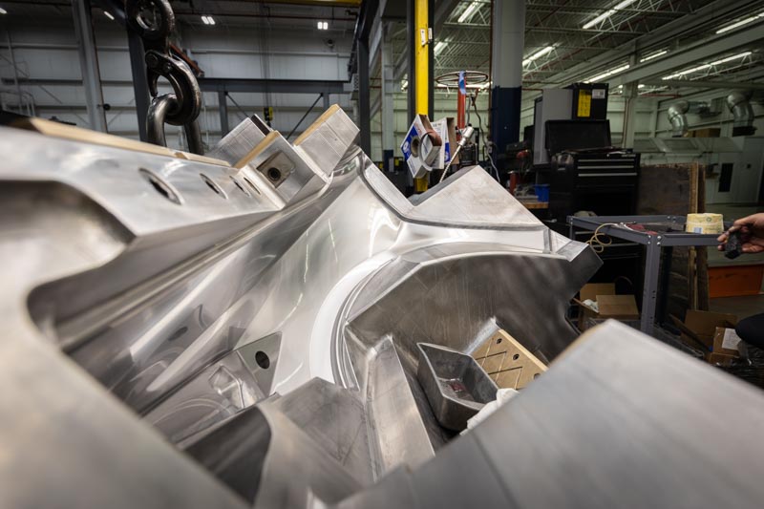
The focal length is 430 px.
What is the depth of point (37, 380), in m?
0.439
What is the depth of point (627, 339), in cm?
51.9
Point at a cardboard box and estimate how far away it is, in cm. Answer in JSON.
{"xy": [604, 304], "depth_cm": 248.3}
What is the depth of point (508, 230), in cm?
123.2
